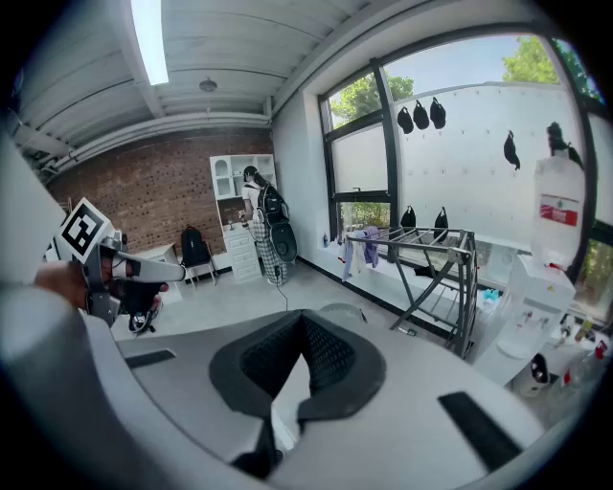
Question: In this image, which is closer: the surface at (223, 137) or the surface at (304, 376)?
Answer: the surface at (304, 376)

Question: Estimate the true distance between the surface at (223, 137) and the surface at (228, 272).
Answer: roughly 2.36 metres

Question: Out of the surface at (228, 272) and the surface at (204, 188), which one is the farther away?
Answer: the surface at (228, 272)

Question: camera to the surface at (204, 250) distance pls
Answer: roughly 1.94 metres

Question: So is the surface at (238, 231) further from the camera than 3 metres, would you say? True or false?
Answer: false

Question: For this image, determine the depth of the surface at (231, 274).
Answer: roughly 2.31 metres

